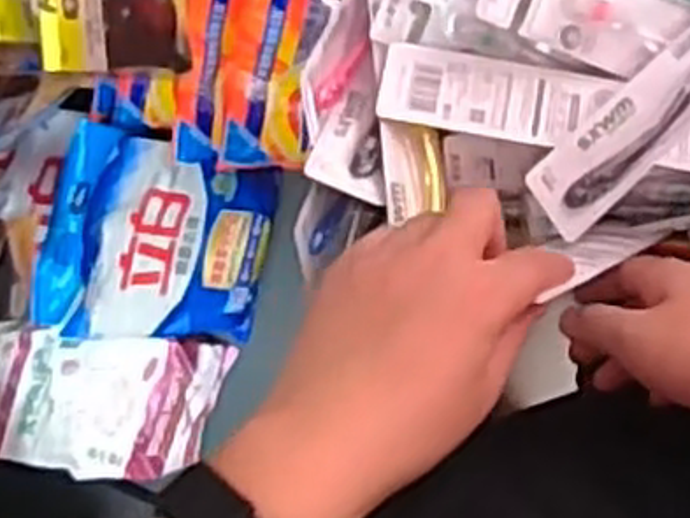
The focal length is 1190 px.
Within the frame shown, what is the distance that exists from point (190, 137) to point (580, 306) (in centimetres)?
71.1

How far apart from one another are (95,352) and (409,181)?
29.46 inches

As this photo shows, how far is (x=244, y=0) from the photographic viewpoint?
1.216 metres

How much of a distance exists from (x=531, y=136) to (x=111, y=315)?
75.5cm

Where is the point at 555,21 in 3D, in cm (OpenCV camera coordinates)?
(11.6, -13.1, 64.0)

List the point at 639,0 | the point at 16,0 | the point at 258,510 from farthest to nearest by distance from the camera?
1. the point at 16,0
2. the point at 639,0
3. the point at 258,510

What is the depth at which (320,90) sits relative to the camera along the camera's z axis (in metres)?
0.652

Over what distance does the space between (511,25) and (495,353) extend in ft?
0.720

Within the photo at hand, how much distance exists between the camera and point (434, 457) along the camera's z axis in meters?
0.479

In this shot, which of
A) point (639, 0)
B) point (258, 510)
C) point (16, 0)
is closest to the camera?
point (258, 510)

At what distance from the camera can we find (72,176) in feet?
4.026

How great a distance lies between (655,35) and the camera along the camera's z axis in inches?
25.06

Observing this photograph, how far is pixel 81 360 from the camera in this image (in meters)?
1.333

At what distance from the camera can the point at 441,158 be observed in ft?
2.214

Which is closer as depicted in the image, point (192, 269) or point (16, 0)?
point (16, 0)

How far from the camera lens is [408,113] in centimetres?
65.7

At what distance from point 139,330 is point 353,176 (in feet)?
2.318

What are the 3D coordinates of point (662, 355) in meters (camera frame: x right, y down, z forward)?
(0.142, 0.043, 0.522)

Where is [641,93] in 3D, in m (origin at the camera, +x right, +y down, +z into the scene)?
(0.161, -0.089, 0.625)

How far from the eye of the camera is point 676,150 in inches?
25.30

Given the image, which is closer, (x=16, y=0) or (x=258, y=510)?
(x=258, y=510)

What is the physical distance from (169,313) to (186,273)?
4.8cm
